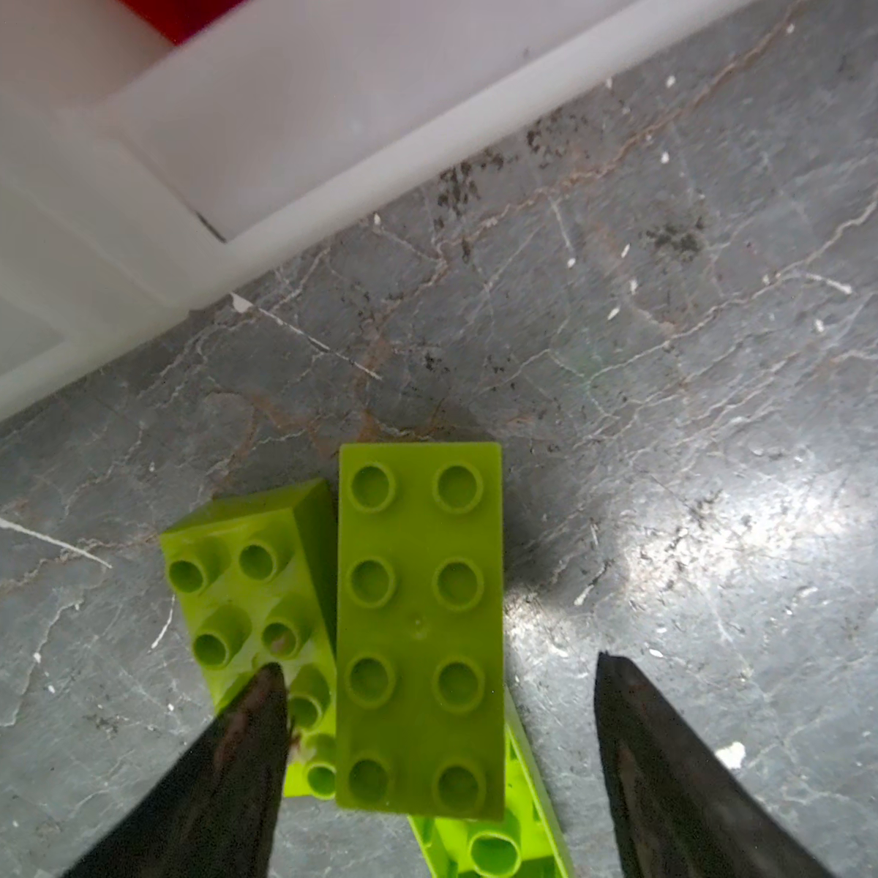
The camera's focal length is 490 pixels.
The lime green lego at pixel column 420, row 757 is approximately 3.0 cm in width.
In terms of distance to the camera, between the small green lego at pixel column 517, row 846 and the lime green lego at pixel column 420, row 757 the larger belongs to the small green lego.
From the small green lego at pixel column 517, row 846 to the lime green lego at pixel column 420, row 757 it is 4.9 cm.
